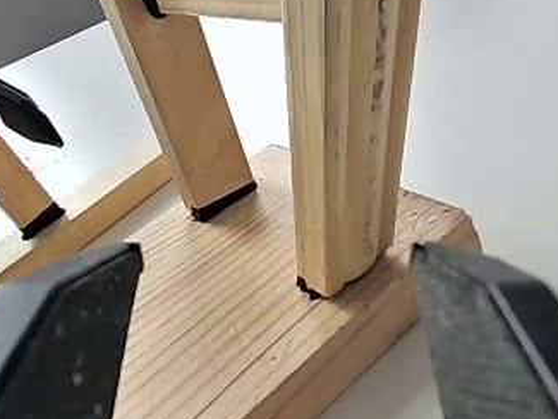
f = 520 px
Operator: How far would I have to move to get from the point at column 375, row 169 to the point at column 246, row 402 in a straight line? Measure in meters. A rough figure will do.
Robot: I'd say 0.09 m.
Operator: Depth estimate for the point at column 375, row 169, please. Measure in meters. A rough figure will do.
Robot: I'd estimate 0.17 m.
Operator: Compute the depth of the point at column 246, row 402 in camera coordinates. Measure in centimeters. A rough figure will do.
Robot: Close to 17 cm.
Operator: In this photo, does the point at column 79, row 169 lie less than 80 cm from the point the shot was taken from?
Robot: Yes.
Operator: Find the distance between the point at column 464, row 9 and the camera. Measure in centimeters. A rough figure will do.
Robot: That's 43 cm.
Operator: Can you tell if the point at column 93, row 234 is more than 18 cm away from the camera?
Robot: Yes.
